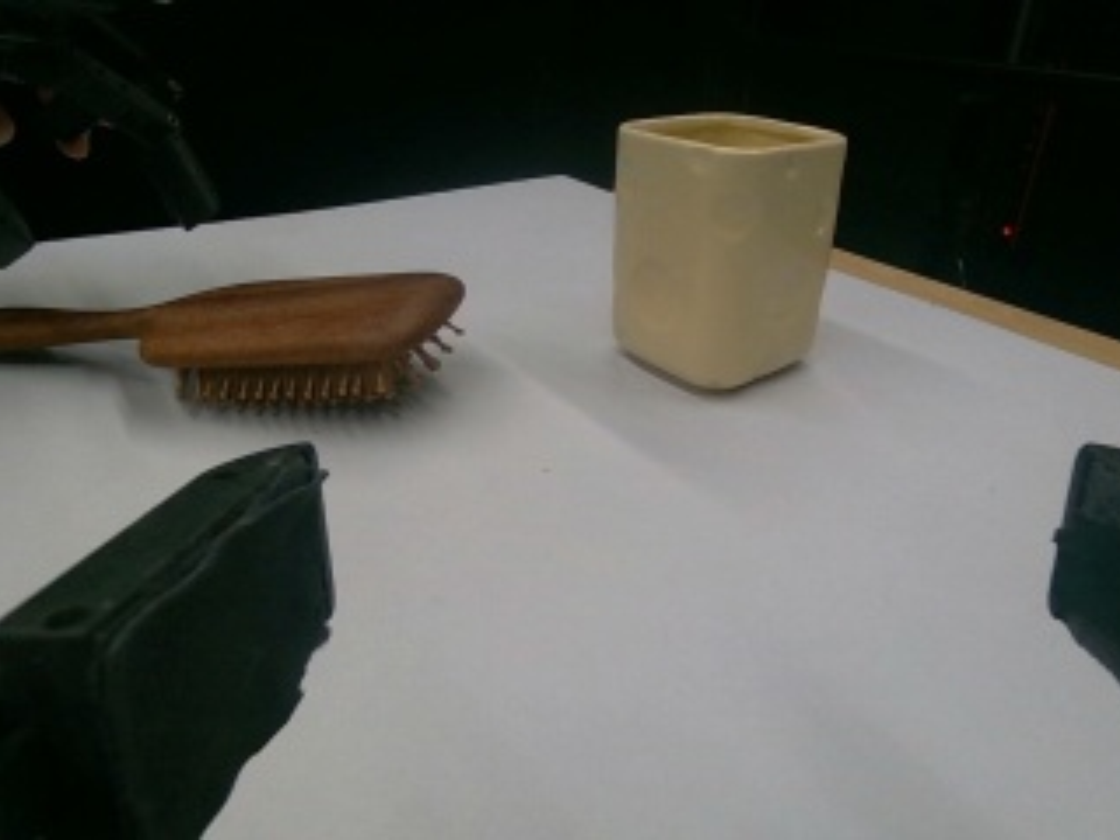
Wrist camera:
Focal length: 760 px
**Would you mind estimating how wide the cup at (726, 176) is?
[A] 1.8 inches
[B] 0.4 inches
[C] 0.8 inches
[D] 3.8 inches**
D

**the depth at the narrow handle at (1, 330)?
[A] 13.6 inches
[B] 55.6 inches
[C] 27.5 inches
[D] 6.8 inches**
A

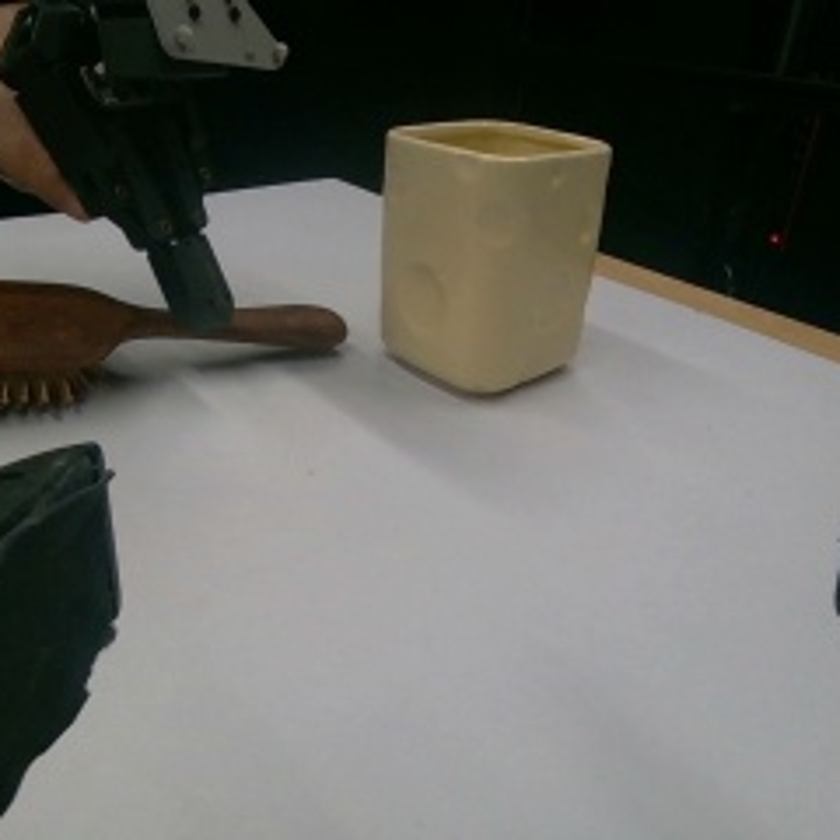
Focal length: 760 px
**the depth at the cup at (491, 183)?
[A] 12.0 inches
[B] 7.4 inches
[C] 31.1 inches
[D] 19.3 inches**
A

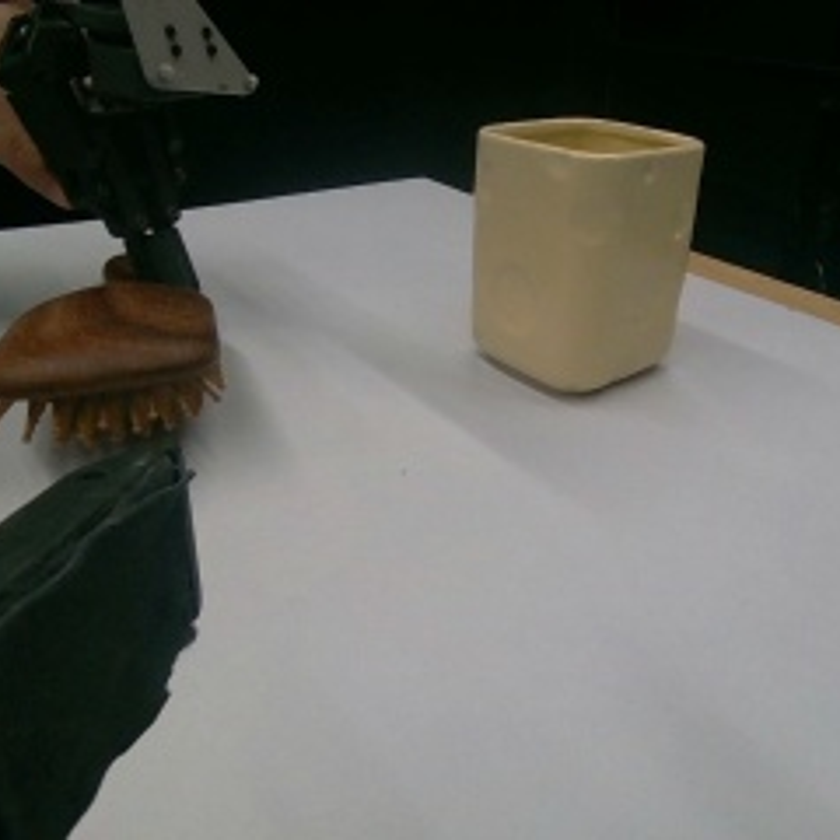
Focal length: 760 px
**the depth at the cup at (589, 183)?
[A] 11.9 inches
[B] 7.1 inches**
A

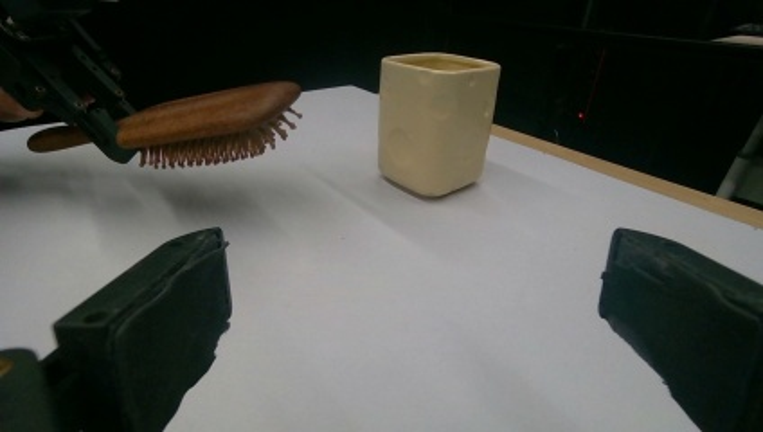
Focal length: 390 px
**the depth at the brush at (215, 128)?
[A] 5.8 inches
[B] 10.7 inches
[C] 1.7 inches
[D] 3.1 inches**
B

